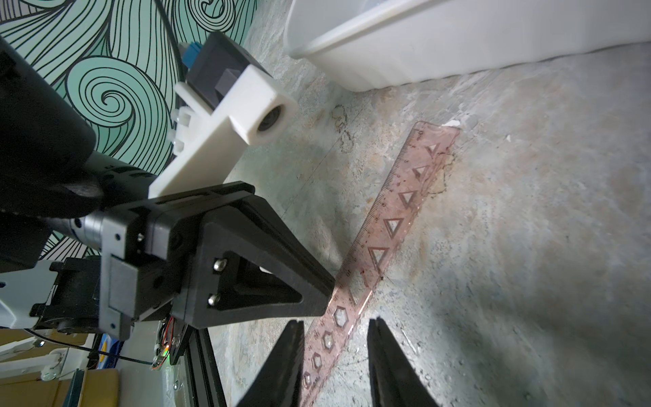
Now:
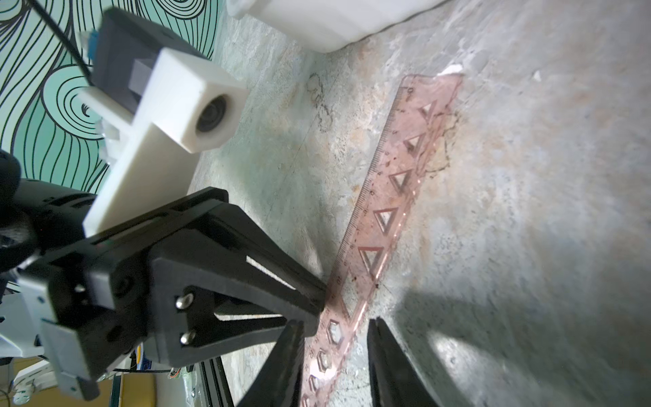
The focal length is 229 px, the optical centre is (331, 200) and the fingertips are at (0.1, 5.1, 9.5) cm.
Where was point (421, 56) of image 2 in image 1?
[430, 109]
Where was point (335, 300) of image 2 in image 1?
[343, 290]
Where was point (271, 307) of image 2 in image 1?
[291, 282]
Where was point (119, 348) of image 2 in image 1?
[157, 297]
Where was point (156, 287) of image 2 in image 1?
[202, 247]
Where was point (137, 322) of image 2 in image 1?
[175, 277]
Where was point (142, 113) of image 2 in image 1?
[221, 108]
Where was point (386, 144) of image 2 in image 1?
[398, 169]
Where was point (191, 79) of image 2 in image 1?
[266, 89]
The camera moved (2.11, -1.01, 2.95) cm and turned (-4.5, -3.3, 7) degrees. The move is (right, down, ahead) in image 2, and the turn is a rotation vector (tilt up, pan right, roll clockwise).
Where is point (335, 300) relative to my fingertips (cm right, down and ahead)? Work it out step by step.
Match in image 1: (343, 290)
Lens distortion: small
Corrected for the turn = (343, 290) rotated by (4.5, 3.3, -7) degrees = (365, 267)
Disparity in y = 267 − 300 = -33 px
Pixels from centre = 267 − 200 = 67 px
Depth = (focal length × move down − pixels from centre × move ahead) ÷ disparity = (229 × (-1.01) − 67 × 2.95) ÷ (-33) = (-231.29 − 197.65) ÷ (-33) = -428.94 ÷ (-33) = 13.0 cm
Right of the camera ≈ 0.3 cm
Down from the camera ≈ 5.3 cm
Offset = (right, down, depth) − fingertips = (0.3, 5.3, 13.0) − (0.1, 5.1, 9.5) = (0.2, 0.2, 3.5) cm
If I closed now, would that point be between the fingertips? no
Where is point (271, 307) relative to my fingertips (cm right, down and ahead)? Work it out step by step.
Match in image 1: (291, 282)
Lens distortion: small
Corrected for the turn = (291, 282) rotated by (4.5, 3.3, -7) degrees = (314, 265)
Disparity in x = 314 − 271 = 43 px
Pixels from centre = 314 − 331 = -17 px
Depth = (focal length × move right − pixels from centre × move ahead) ÷ disparity = (229 × 2.11 − (-17) × 2.95) ÷ 43 = (483.19 − (-50.15)) ÷ 43 = 533.34 ÷ 43 = 12.4 cm
Right of the camera ≈ -3.2 cm
Down from the camera ≈ 5.4 cm
Offset = (right, down, depth) − fingertips = (-3.2, 5.4, 12.4) − (0.1, 5.1, 9.5) = (-3.3, 0.3, 2.9) cm
If I closed now, would that point be between the fingertips? no
